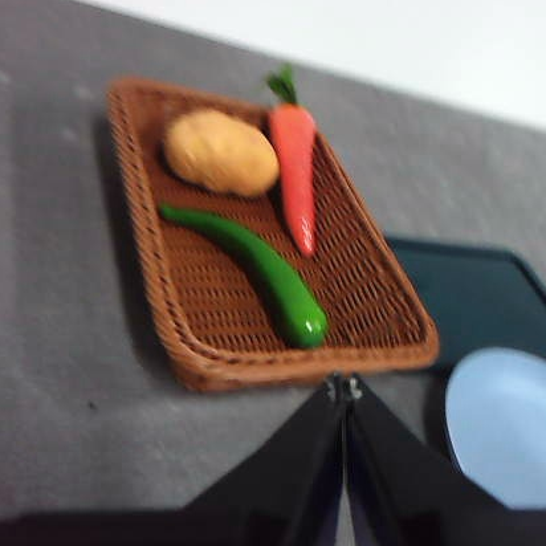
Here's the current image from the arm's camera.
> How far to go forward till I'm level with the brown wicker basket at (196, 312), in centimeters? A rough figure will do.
Something like 25 cm.
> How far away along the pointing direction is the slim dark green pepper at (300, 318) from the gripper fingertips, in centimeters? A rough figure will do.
It's 24 cm.
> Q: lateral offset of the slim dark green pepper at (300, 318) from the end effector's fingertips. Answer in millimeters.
Something like 29 mm left.
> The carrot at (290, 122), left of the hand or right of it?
Easy: left.
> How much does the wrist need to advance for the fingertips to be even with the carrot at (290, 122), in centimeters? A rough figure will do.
41 cm forward.
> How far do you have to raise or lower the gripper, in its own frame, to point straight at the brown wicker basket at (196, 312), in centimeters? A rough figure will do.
Move 9 cm down.
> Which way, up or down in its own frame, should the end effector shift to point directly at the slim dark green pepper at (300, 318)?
Move the gripper down.
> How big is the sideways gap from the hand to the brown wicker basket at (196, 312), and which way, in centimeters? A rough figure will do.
10 cm left or so.
